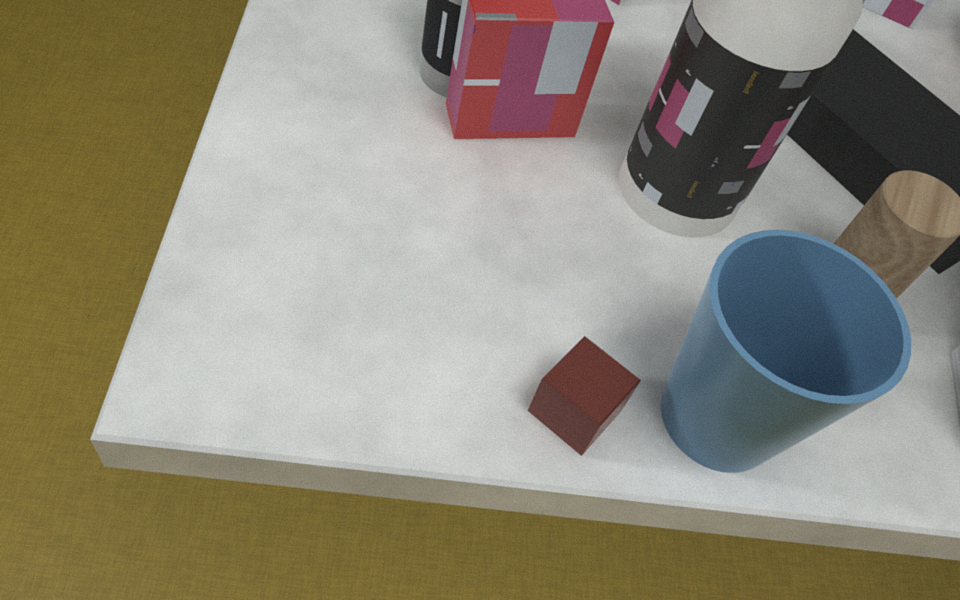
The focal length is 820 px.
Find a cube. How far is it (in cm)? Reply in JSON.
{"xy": [583, 394], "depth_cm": 33.0}
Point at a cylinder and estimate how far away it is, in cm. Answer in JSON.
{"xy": [904, 227], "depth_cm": 35.6}
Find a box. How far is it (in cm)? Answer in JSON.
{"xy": [525, 67], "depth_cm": 41.0}
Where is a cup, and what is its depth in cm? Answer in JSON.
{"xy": [790, 333], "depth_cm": 35.1}
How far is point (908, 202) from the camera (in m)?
0.361
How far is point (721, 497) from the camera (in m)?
0.347
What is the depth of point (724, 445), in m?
0.330
